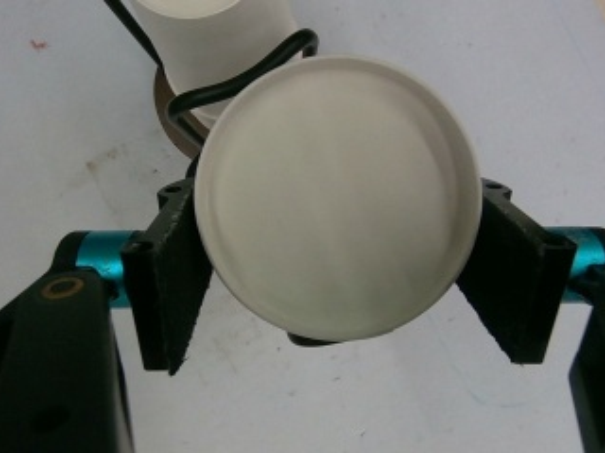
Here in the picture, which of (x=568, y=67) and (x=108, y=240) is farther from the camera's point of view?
(x=568, y=67)

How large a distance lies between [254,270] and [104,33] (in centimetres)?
27.0

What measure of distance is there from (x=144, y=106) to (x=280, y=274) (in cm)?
23.6

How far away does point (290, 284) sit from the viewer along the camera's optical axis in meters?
0.091

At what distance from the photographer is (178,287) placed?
0.279 ft

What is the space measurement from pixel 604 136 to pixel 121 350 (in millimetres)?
363

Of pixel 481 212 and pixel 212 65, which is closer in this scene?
pixel 481 212

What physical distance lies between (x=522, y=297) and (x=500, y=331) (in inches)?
0.48

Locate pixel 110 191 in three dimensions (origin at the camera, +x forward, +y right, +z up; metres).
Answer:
(0.280, -0.132, 0.024)

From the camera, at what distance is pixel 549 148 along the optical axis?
284 millimetres

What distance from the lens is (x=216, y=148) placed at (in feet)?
0.304

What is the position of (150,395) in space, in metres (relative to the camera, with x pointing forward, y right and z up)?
(0.280, -0.105, -0.116)

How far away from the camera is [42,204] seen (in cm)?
28.0

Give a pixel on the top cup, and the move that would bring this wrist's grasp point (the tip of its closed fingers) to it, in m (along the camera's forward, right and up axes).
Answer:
(335, 234), offset (-0.021, 0.000, 0.005)

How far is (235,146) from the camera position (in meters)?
0.093

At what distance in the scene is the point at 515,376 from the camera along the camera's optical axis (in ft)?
0.928

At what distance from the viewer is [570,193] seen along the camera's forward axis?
0.931 feet

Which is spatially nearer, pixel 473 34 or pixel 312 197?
pixel 312 197
